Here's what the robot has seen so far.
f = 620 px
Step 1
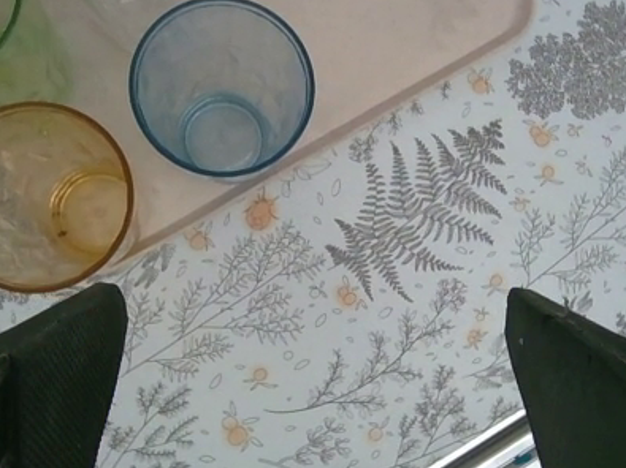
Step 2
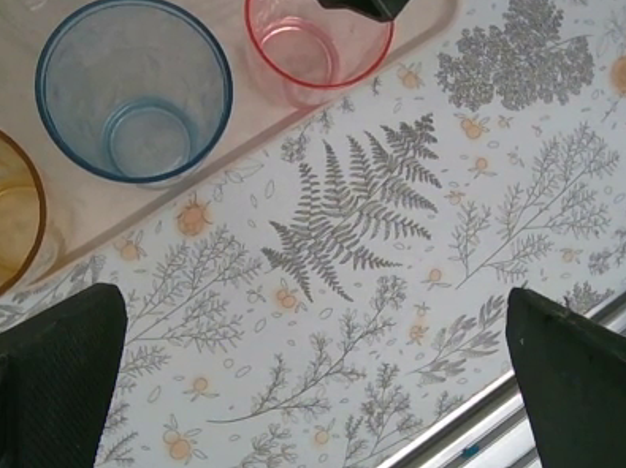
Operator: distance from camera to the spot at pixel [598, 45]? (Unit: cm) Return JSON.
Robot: {"answer_cm": 47.9}
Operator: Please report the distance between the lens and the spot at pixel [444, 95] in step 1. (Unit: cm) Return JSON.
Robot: {"answer_cm": 44.2}
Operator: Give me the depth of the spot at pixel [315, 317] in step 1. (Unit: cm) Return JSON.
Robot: {"answer_cm": 42.4}
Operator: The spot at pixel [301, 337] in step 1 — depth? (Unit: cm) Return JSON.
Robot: {"answer_cm": 42.2}
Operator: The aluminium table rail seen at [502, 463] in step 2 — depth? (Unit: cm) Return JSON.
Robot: {"answer_cm": 44.7}
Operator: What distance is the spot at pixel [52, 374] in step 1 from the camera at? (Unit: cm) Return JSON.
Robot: {"answer_cm": 10.8}
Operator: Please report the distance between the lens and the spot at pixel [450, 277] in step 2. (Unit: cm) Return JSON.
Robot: {"answer_cm": 44.4}
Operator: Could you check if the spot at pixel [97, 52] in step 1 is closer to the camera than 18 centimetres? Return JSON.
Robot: {"answer": false}
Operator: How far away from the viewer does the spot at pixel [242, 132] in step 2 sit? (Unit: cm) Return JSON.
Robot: {"answer_cm": 41.5}
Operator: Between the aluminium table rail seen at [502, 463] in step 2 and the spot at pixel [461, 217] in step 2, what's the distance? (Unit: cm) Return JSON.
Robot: {"answer_cm": 17.9}
